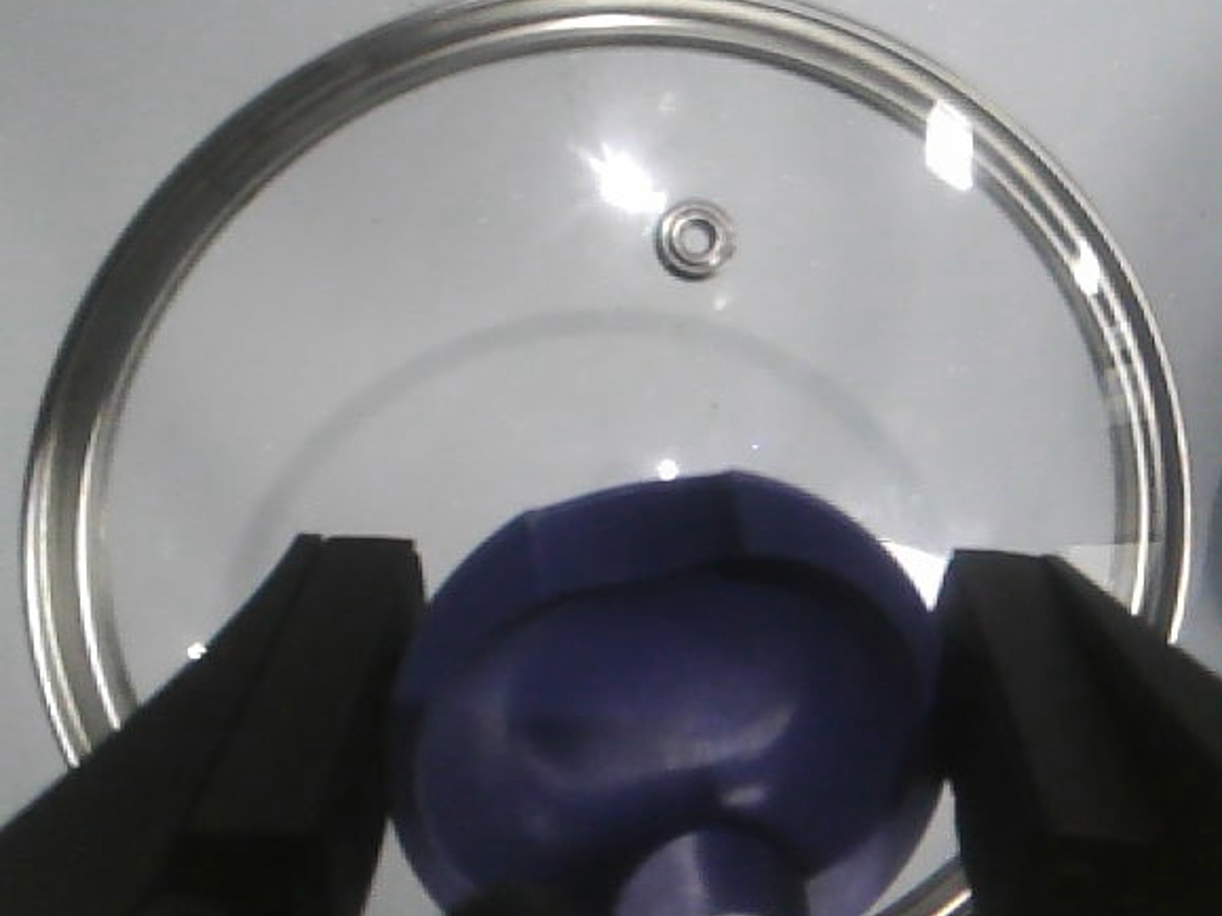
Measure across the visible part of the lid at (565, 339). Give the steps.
Physical size ≈ 18.2 cm
Edge pixels: (47, 399), (1127, 274)
Size in the image = sqrt((1127 - 47)^2 + (399 - 274)^2) = 1087 px
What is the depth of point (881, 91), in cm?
20.5
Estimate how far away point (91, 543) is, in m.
0.168
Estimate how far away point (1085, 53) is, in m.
0.234
